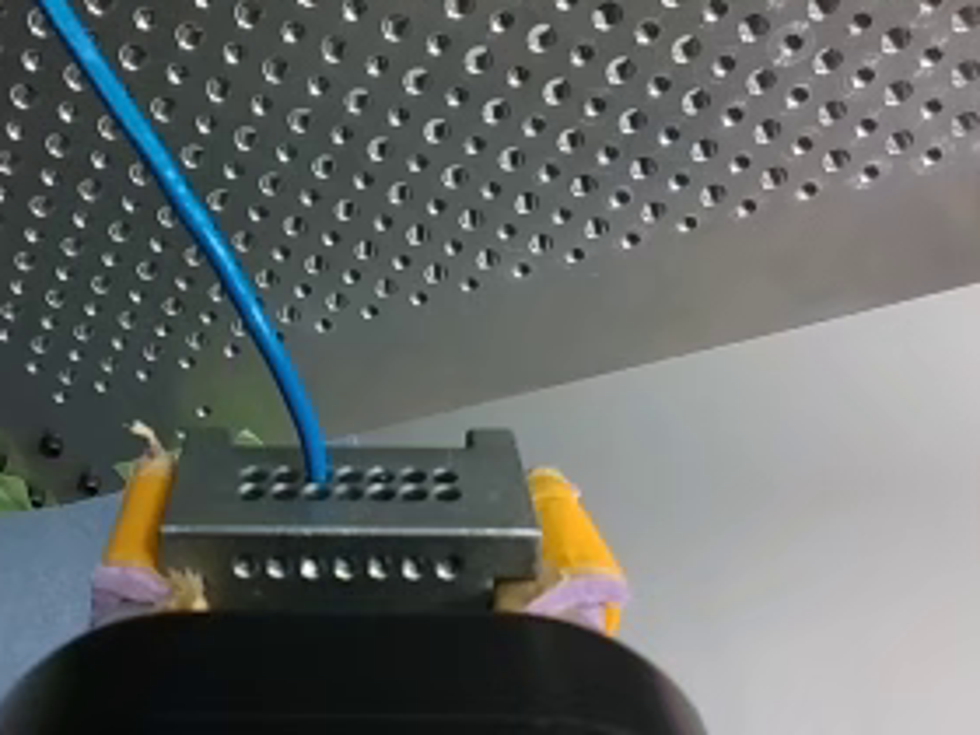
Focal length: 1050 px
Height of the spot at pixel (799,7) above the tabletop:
0.0 cm
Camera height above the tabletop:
29.3 cm
